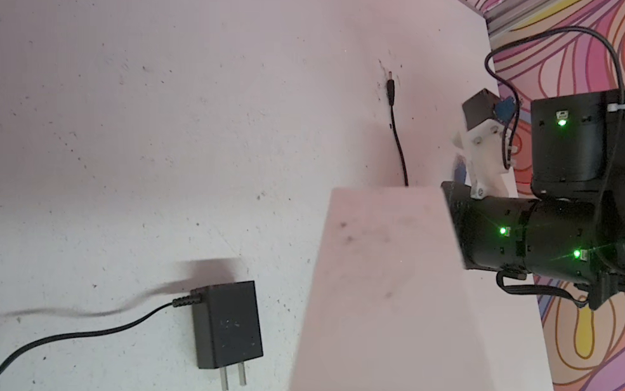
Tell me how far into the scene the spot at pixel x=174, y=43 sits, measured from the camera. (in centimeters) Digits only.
33.7
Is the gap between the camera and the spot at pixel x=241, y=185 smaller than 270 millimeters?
No
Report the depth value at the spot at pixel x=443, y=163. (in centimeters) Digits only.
53.1
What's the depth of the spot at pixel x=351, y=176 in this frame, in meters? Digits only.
0.418
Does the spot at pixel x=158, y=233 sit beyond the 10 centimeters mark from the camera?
Yes
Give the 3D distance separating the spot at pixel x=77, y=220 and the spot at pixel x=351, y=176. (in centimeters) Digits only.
22.9
